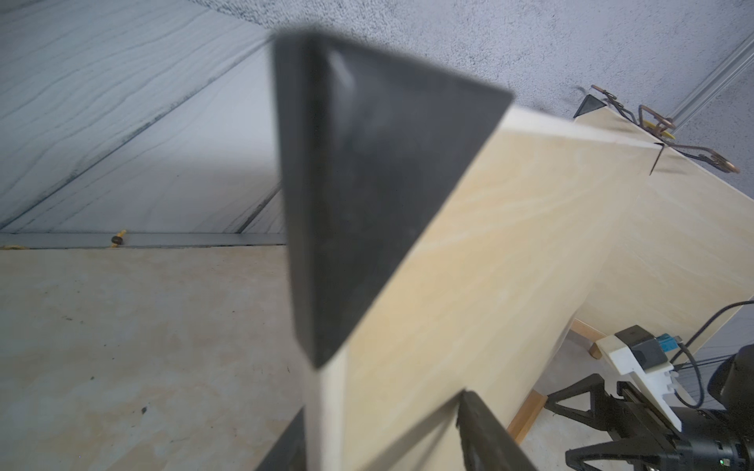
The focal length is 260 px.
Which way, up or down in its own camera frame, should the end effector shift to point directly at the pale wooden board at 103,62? Up
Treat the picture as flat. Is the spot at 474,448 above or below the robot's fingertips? Below
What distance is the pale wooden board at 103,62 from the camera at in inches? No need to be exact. Approximately 8 inches
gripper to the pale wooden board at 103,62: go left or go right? Left
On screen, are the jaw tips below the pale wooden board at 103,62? Yes
